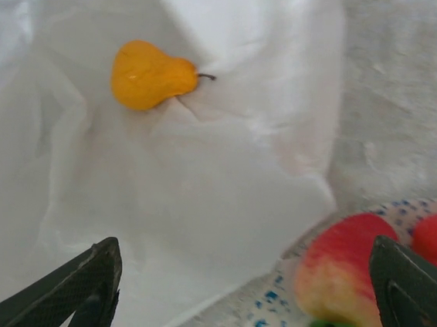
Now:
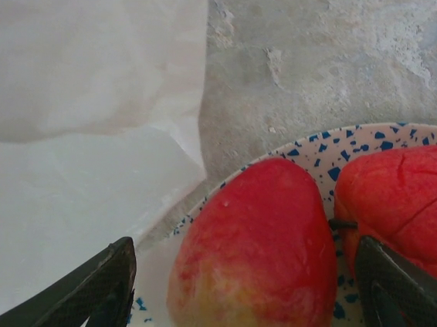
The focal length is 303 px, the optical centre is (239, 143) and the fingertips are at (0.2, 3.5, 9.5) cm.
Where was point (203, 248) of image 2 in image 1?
[322, 252]
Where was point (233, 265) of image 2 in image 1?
[341, 262]
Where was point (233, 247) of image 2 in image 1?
[341, 253]
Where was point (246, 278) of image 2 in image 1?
[349, 269]
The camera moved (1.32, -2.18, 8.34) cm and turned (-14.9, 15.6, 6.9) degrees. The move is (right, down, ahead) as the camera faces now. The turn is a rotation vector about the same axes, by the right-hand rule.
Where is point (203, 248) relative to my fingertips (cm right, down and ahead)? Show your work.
In image 1: (322, 252)
Lens distortion: small
Without the rotation = (322, 252) rotated by (14.9, -15.6, -6.9) degrees = (242, 161)
Shift in y = 161 - 248 = -87 px
Pixels from centre = 161 - 143 = 18 px
Depth = (focal length × move down - pixels from centre × move ahead) / shift = (303 × (-2.18) - 18 × 8.34) / (-87) = (-660.54 - 150.12) / (-87) = -810.66 / (-87) = 9.3 cm
Right of the camera = (x - centre x) × depth / focal length = (203 - 239) × 9.3 / 303 = -1.1 cm
Down from the camera = (y - centre y) × depth / focal length = (248 - 143) × 9.3 / 303 = 3.2 cm
From the fingertips = (right, down, depth) - fingertips = (-1.1, 3.2, 9.3) - (0.2, 3.5, 9.5) = (-1.3, -0.3, -0.2) cm
Would the fingertips close on that exact spot? yes
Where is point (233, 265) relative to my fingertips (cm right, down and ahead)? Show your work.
In image 1: (341, 262)
Lens distortion: small
Without the rotation = (341, 262) rotated by (14.9, -15.6, -6.9) degrees = (259, 167)
Shift in y = 167 - 265 = -98 px
Pixels from centre = 167 - 143 = 24 px
Depth = (focal length × move down - pixels from centre × move ahead) / shift = (303 × (-2.18) - 24 × 8.34) / (-98) = (-660.54 - 200.16) / (-98) = -860.7 / (-98) = 8.8 cm
Right of the camera = (x - centre x) × depth / focal length = (233 - 239) × 8.8 / 303 = -0.2 cm
Down from the camera = (y - centre y) × depth / focal length = (265 - 143) × 8.8 / 303 = 3.5 cm
From the fingertips = (right, down, depth) - fingertips = (-0.2, 3.5, 8.8) - (0.2, 3.5, 9.5) = (-0.4, 0.0, -0.7) cm
Would the fingertips close on that exact spot? yes
